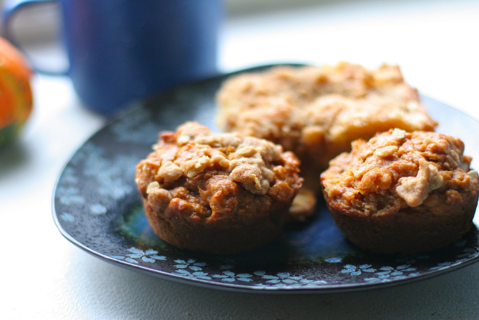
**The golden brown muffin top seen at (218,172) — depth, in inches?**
Somewhere near 11.8in.

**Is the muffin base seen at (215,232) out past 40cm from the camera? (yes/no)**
no

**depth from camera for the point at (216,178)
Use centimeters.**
Close to 29.6cm.

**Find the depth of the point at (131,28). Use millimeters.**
Roughly 409mm.

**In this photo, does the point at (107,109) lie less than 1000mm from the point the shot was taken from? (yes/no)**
yes

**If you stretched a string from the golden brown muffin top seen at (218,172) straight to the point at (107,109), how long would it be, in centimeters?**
The distance is about 16.6cm.

